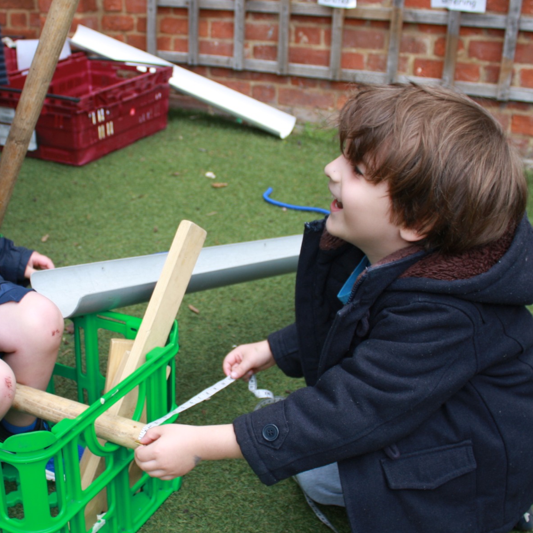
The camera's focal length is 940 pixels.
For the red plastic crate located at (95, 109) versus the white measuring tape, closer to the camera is the white measuring tape.
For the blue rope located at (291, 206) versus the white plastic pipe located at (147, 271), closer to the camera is the white plastic pipe.
